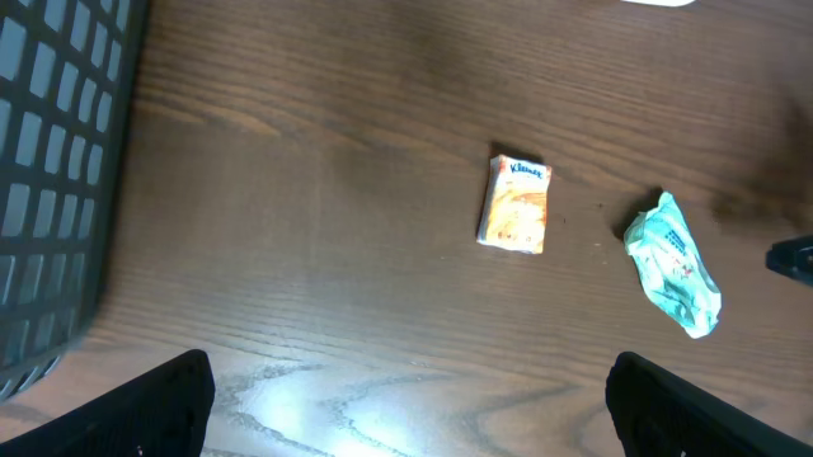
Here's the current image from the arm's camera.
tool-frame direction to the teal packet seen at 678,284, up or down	down
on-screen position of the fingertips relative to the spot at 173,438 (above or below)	above
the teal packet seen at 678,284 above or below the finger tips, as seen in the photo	above
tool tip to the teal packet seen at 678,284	0.340 m
